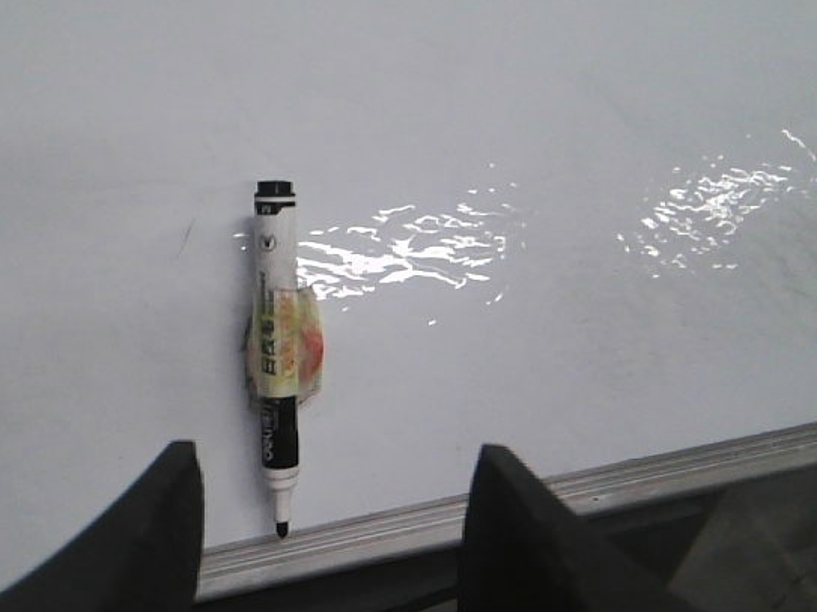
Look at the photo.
Operator: How far do the arm's fingertips sit from the blank whiteboard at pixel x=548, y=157 (inches)? Just the number.
Robot: 8.9
